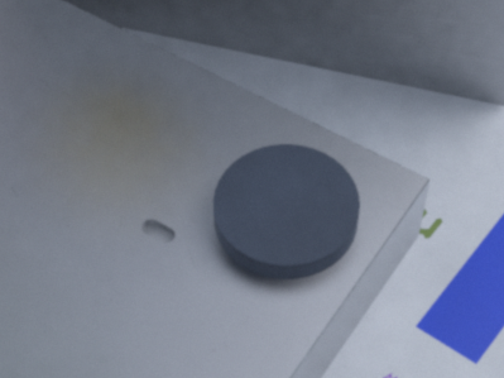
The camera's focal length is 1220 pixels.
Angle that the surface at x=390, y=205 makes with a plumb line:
90°
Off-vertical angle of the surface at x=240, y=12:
0°
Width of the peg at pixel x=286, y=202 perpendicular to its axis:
0.05 m
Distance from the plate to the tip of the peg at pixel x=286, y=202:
0.01 m
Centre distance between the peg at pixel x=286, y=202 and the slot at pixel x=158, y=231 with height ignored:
0.04 m
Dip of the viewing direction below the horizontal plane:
55°
